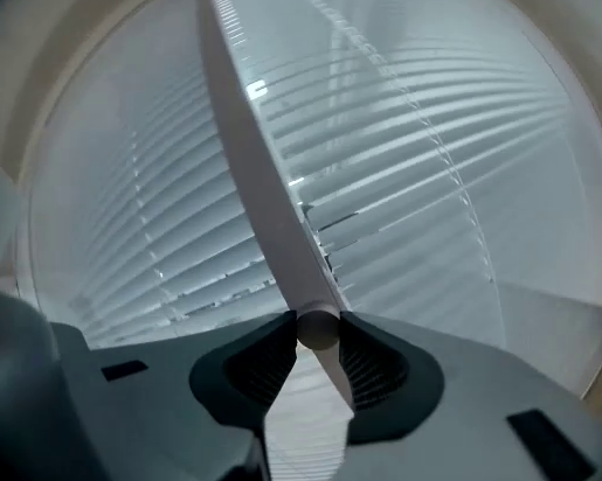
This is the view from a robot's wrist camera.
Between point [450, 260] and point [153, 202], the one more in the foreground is point [450, 260].
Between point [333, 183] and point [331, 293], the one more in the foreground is point [331, 293].
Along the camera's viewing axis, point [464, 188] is 11.6cm out.
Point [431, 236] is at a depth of 12.0cm.
